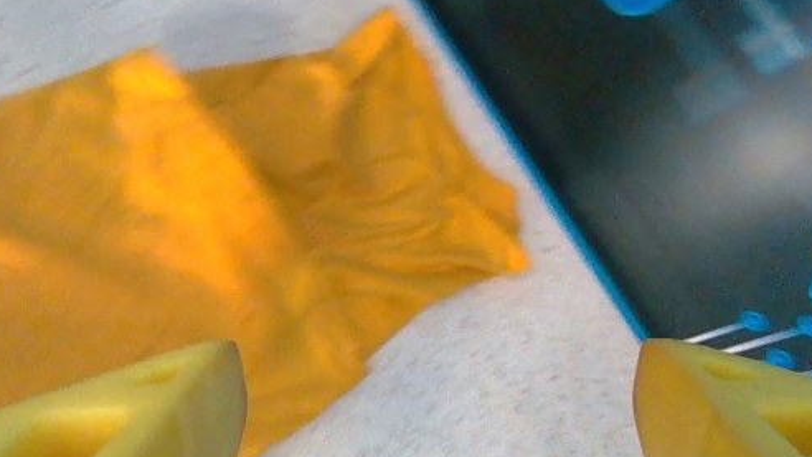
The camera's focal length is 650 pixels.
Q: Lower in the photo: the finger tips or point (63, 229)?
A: The finger tips
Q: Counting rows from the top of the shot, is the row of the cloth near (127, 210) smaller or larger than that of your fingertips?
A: Smaller
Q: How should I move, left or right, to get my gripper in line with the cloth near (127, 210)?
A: Left
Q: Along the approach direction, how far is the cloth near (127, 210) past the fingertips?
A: ~228 mm
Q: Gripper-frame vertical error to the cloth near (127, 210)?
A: 121 mm down
